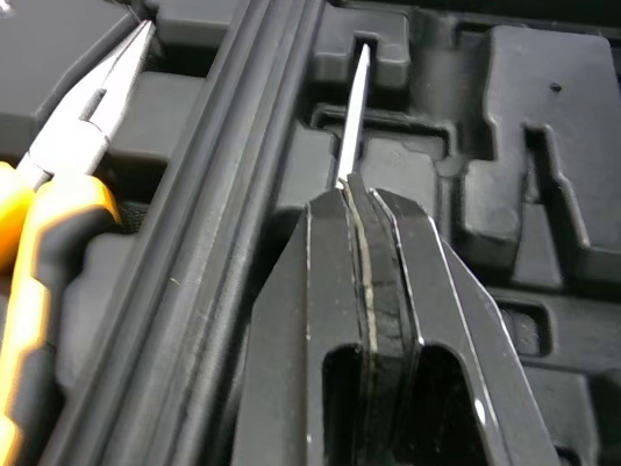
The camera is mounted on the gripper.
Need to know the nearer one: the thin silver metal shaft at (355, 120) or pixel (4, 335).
Pixel (4, 335)
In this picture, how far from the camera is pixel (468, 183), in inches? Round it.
4 inches
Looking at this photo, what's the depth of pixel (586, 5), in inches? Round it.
6 inches
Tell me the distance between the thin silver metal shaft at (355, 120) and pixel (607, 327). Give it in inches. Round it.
3 inches
